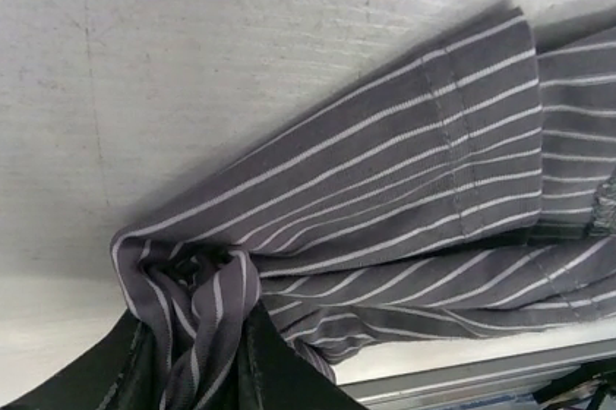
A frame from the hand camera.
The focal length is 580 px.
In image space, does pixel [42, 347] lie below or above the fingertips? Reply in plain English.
In the image, pixel [42, 347] is below the fingertips.
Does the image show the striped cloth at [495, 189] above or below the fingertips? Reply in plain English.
The striped cloth at [495, 189] appears above the fingertips in the image.
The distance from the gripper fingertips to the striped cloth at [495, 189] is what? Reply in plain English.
About 7.3 cm from the striped cloth at [495, 189].
